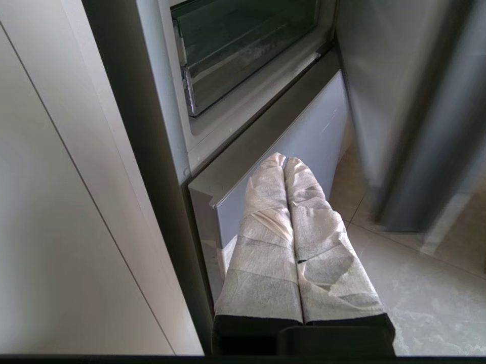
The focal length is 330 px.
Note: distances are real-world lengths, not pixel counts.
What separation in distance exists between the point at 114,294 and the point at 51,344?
9.1cm

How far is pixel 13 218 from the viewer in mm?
297

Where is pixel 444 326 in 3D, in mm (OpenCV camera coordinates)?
(678, 489, 1086)

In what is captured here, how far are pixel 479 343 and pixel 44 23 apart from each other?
1.372 metres

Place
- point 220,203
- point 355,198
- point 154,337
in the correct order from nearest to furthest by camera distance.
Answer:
point 220,203 → point 154,337 → point 355,198

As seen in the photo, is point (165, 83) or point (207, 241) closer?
point (165, 83)

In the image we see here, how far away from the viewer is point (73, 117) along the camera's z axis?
1.019ft

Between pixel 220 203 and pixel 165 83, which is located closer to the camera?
pixel 165 83

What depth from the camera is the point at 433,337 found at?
1.065m

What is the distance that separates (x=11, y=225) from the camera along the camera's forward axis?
0.976 ft

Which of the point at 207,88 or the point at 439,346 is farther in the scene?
the point at 439,346

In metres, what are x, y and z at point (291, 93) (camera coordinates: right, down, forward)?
(0.094, -0.176, 0.652)

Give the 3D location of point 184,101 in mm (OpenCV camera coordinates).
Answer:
(-71, -99, 409)

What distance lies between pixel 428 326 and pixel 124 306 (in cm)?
104.6

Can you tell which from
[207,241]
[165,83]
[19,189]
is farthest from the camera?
[207,241]

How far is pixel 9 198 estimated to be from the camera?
0.287 m

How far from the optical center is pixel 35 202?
1.015 ft

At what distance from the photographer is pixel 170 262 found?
1.856ft

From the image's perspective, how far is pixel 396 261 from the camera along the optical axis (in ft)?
4.206

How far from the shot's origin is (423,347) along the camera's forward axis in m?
1.041

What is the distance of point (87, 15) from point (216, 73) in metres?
0.233

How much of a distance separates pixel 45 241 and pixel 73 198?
50 mm

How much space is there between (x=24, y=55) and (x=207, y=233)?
1.053 feet
